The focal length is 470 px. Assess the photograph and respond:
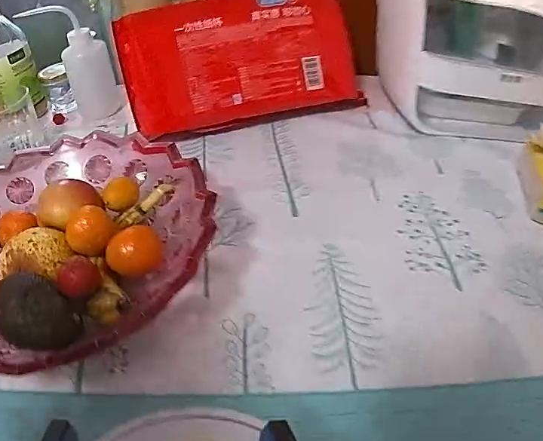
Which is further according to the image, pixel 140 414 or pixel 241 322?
pixel 241 322

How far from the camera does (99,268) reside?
346mm

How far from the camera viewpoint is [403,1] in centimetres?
48.0

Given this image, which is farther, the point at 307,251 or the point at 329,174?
the point at 329,174

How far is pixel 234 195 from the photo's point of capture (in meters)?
0.472

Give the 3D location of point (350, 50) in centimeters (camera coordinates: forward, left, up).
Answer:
(56.3, -10.8, 22.0)

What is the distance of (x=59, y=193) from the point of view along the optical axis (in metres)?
0.369

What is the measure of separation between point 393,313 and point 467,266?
3.98 inches

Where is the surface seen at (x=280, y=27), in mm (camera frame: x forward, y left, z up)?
(516, -21, 229)

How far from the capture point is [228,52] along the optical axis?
506mm

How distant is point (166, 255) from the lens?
1.200 ft

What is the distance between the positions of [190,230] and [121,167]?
0.420 ft

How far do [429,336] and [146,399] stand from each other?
9.00 inches

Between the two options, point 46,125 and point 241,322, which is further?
point 46,125

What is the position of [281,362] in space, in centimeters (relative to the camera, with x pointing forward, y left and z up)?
(33.2, -0.9, -10.5)

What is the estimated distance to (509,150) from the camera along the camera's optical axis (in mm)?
559

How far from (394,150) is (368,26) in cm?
22.5

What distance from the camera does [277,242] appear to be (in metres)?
0.423

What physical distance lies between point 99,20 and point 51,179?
364 millimetres

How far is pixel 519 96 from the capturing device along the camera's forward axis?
0.500 meters

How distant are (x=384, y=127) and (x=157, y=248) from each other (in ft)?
1.162

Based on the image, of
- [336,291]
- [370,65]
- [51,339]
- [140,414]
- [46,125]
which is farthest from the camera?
[370,65]

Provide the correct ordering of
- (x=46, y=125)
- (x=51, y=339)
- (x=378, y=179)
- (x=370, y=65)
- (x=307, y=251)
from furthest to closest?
(x=370, y=65) > (x=46, y=125) > (x=378, y=179) > (x=307, y=251) > (x=51, y=339)
